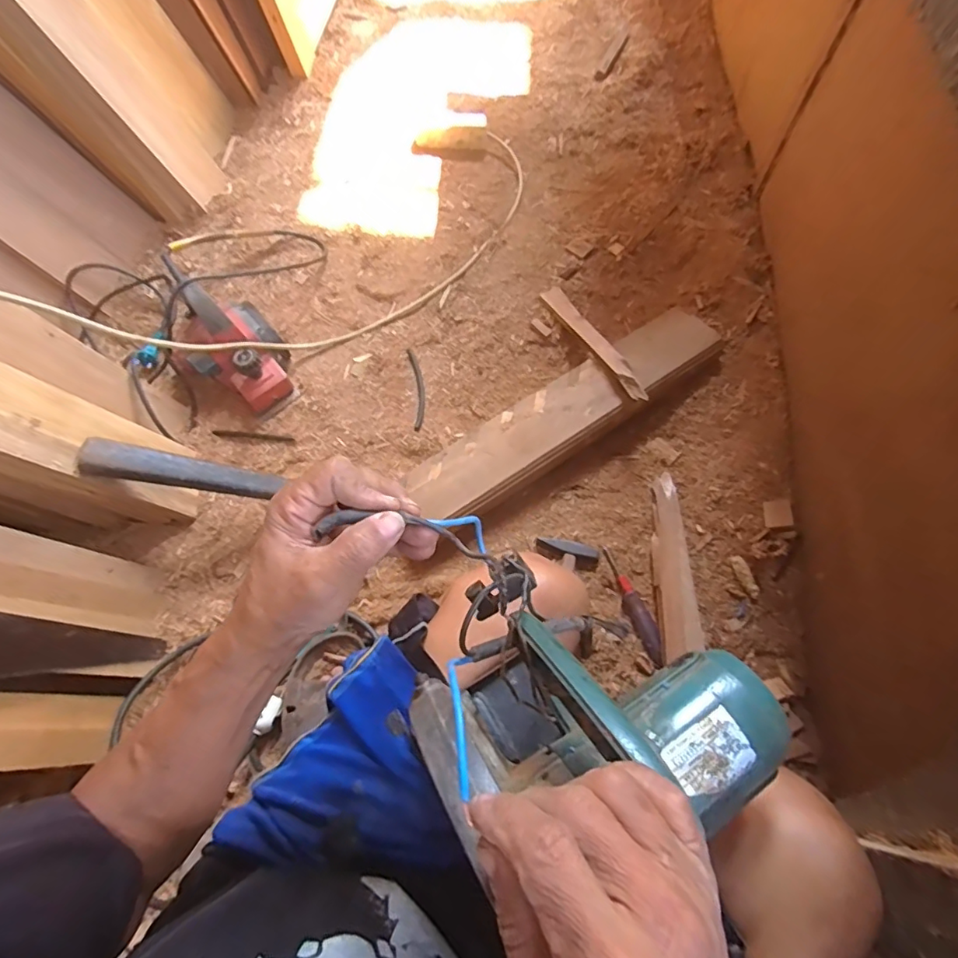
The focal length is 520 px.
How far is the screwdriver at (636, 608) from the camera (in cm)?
75.4
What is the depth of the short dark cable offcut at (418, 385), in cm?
89.4
